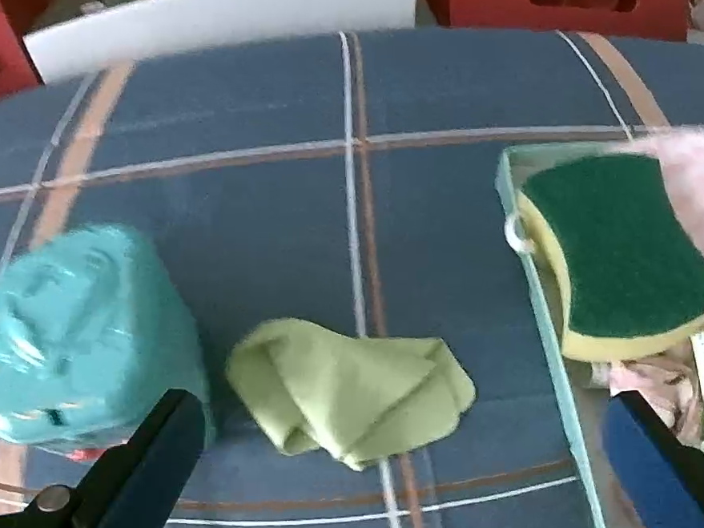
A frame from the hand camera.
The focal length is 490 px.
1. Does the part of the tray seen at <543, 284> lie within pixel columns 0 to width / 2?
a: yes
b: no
b
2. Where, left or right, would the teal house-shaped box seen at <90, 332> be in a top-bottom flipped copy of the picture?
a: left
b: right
a
